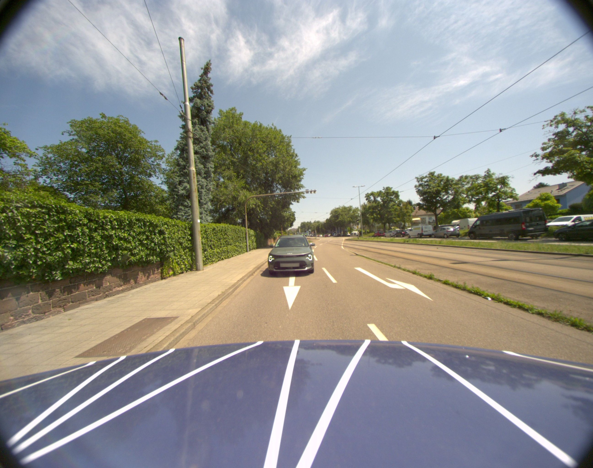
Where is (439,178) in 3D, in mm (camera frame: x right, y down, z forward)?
(22150, -9027, 32611)

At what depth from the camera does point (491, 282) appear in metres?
6.53

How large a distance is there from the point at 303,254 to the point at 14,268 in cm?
665

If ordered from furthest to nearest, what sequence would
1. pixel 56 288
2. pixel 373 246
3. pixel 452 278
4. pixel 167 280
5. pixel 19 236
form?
pixel 373 246
pixel 167 280
pixel 452 278
pixel 56 288
pixel 19 236

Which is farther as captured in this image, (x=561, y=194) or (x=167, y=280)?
(x=561, y=194)

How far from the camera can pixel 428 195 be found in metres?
31.6

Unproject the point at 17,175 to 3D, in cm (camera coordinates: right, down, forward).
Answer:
(-1890, -412, 1402)

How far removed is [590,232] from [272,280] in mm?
20801

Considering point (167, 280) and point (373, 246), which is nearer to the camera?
point (167, 280)

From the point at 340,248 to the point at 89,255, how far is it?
22.5 metres

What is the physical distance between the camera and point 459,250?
14183 millimetres

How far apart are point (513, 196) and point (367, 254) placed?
1971 centimetres

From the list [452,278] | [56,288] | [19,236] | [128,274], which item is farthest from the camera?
[452,278]

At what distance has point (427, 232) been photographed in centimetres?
3147

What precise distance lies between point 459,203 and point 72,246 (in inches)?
1454

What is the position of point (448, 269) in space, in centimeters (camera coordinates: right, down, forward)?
(646, 143, 889)

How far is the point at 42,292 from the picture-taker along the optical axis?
4.15m

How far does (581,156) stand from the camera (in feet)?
49.2

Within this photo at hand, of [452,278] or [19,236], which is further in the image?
[452,278]

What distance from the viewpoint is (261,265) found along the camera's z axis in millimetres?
11425

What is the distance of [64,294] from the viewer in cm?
453

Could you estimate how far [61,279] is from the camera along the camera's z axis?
4358 millimetres

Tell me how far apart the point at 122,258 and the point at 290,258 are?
493 cm
